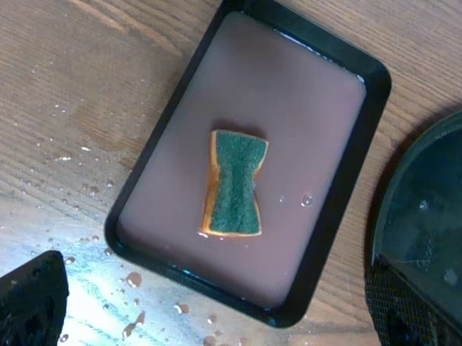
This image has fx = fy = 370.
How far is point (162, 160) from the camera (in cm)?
34.6
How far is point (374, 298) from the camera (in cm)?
9.3
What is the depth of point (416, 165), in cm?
39.3
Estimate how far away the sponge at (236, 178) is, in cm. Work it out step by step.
Physical size: about 9.4 cm
Edges: (230, 235), (241, 133)
Size in the image = sqrt((241 - 230)^2 + (235 - 133)^2) = 103 px
Distance = focal length * physical size / size in the image = 370 * 9.4 / 103 = 33.8 cm
